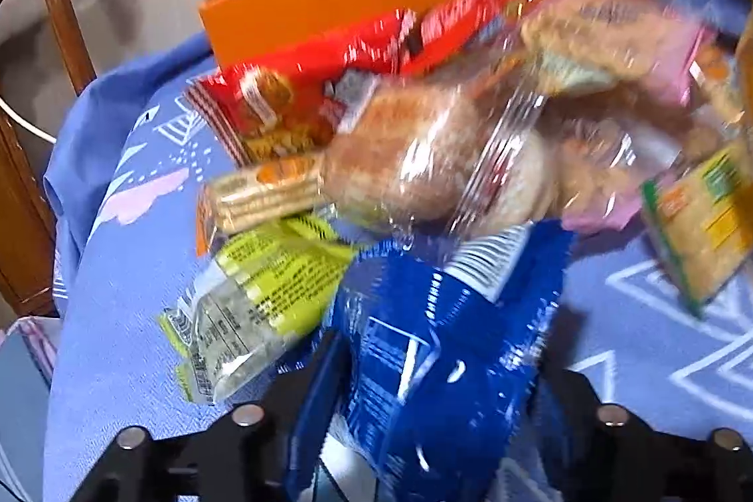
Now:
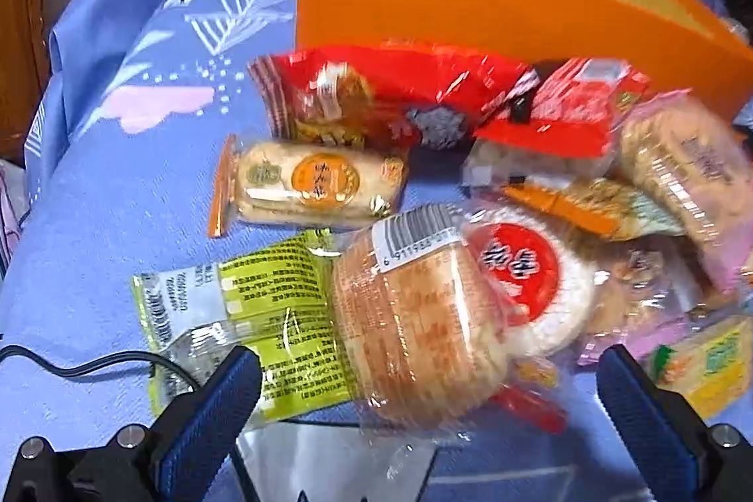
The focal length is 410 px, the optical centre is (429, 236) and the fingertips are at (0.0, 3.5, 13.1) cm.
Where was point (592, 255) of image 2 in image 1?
[530, 125]
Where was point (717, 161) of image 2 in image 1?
[620, 10]
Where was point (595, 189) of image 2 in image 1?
[499, 65]
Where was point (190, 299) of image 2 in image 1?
[198, 285]
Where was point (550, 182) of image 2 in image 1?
[456, 78]
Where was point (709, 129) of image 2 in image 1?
out of view
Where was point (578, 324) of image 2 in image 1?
[541, 192]
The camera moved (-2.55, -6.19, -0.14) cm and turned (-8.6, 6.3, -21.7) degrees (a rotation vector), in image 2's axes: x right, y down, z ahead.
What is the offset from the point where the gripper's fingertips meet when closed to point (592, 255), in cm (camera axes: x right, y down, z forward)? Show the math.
In image 1: (530, 125)
Lens distortion: small
Without the rotation = (530, 125) rotated by (8.6, -6.3, 21.7) degrees = (534, 100)
Parallax in y = 100 - 255 = -155 px
Pixels from centre = 100 - 236 = -136 px
Depth = (focal length · move down - pixels from centre · move ahead) / parallax = (410 · (-6.19) - (-136) · (-0.14)) / (-155) = (-2537.9 - 19.04) / (-155) = -2556.94 / (-155) = 16.5 cm
Right of the camera ≈ 7.0 cm
Down from the camera ≈ 0.8 cm
Offset = (right, down, depth) - fingertips = (7.0, 0.8, 16.5) - (0.0, 3.5, 13.1) = (7.0, -2.7, 3.4) cm
Between the fingers? no
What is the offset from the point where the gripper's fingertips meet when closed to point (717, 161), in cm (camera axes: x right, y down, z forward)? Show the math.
In image 1: (620, 10)
Lens distortion: too large to triangulate
Depth by eye ≈ 16.9 cm
Right of the camera ≈ 14.7 cm
Down from the camera ≈ -3.8 cm
Offset = (right, down, depth) - fingertips = (14.7, -3.8, 16.9) - (0.0, 3.5, 13.1) = (14.7, -7.3, 3.8) cm
Between the fingers? no
